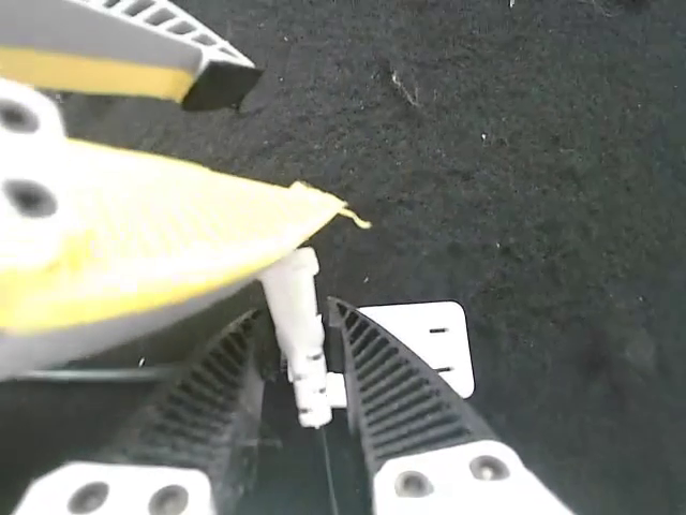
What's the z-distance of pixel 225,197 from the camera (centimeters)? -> 8.1 centimetres
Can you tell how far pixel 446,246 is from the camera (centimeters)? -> 17.9 centimetres
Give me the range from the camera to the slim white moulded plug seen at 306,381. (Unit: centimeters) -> 11.0 centimetres
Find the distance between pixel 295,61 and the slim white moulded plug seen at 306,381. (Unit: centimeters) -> 13.0 centimetres
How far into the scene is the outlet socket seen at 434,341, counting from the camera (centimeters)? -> 15.1 centimetres
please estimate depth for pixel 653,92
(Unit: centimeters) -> 20.7 centimetres
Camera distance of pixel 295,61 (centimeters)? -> 19.0 centimetres
